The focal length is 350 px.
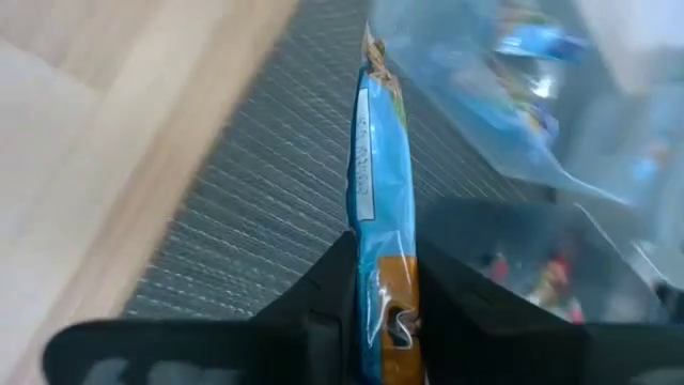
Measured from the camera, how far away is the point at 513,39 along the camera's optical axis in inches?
9.03

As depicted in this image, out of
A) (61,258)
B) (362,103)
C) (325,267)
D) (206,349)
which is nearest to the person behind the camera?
(206,349)

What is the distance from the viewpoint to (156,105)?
0.462ft

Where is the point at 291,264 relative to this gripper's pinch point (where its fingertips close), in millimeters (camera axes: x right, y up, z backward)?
(-37, -20, -73)

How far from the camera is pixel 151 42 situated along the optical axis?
13.7 centimetres

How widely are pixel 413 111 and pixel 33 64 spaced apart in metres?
0.177

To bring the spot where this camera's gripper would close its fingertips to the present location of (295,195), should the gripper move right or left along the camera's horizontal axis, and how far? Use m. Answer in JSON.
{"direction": "left", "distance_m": 0.034}

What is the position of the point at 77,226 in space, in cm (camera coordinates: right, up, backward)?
(-10.1, -1.4, -13.2)

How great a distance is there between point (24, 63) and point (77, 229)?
2.38 inches

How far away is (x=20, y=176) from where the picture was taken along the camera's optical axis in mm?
122

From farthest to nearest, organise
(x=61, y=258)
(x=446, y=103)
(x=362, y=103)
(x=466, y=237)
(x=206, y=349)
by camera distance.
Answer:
(x=466, y=237) > (x=446, y=103) > (x=61, y=258) > (x=362, y=103) > (x=206, y=349)

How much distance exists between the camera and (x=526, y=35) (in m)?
0.231

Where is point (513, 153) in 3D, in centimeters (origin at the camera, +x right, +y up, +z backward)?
(12.8, 2.8, -25.9)

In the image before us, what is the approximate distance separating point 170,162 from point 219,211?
1.18 inches

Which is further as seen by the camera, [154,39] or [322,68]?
[322,68]

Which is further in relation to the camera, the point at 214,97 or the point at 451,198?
the point at 451,198

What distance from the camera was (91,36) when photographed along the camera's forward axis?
12.7 centimetres

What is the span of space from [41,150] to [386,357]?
137 mm

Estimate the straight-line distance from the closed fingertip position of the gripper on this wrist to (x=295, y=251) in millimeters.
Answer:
82

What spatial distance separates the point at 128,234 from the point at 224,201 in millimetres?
40

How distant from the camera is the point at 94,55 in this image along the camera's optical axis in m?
0.128

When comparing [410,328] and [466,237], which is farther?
[466,237]

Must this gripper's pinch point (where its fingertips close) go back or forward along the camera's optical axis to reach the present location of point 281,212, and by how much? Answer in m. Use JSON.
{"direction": "forward", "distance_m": 0.066}

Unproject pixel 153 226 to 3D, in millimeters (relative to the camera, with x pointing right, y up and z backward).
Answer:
(-79, -15, -146)

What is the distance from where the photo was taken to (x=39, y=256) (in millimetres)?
127

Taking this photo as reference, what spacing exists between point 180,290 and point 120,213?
0.137 feet

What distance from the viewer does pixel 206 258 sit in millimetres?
158
